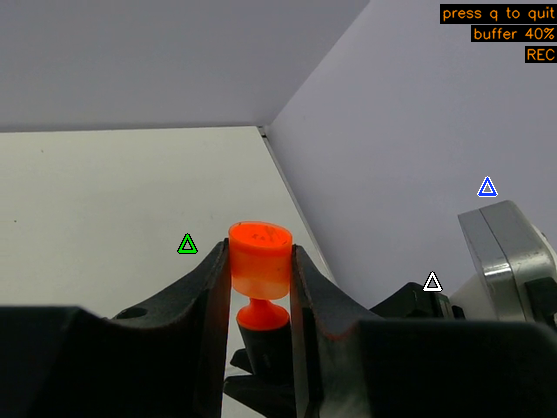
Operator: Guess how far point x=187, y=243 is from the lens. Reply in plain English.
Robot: Around 23.6 in.
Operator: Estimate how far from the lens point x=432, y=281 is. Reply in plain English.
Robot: Somewhere near 24.8 in.
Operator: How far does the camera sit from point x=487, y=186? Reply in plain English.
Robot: Roughly 21.1 in.
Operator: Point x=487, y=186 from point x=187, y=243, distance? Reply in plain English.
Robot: About 19.9 in, straight-line.
